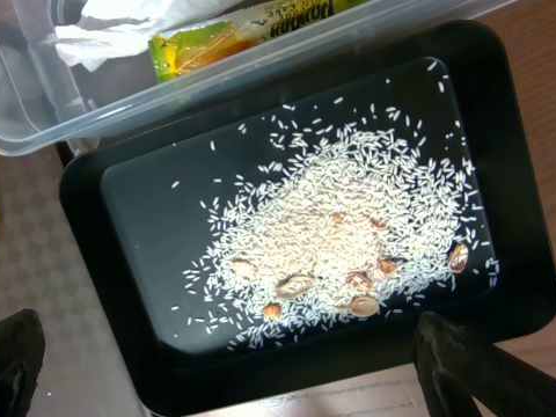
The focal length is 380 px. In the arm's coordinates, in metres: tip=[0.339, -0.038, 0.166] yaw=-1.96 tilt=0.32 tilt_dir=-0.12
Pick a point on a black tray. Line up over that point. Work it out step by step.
Black tray: pixel (192, 380)
Where the gripper would land: (246, 227)
Gap right in the image ≈ -0.039 m
Gap up in the image ≈ -0.119 m
Image right, in the arm's axes = (cos(yaw), sin(yaw)) = (cos(-1.96), sin(-1.96)) = (-0.379, -0.925)
Image up, in the arm's axes = (-sin(yaw), cos(yaw)) = (0.925, -0.379)
Move = gap right × image right + gap up × image up = -0.039 × (-0.379, -0.925) + (-0.119) × (0.925, -0.379) = (-0.095, 0.081) m
Target = tip + move = (0.339, -0.038) + (-0.095, 0.081) = (0.244, 0.043) m
Distance to move = √((-0.095)² + 0.081²) = 0.125 m
Lined up to begin with (within 0.02 m)? 0.125 ≥ 0.02, so no
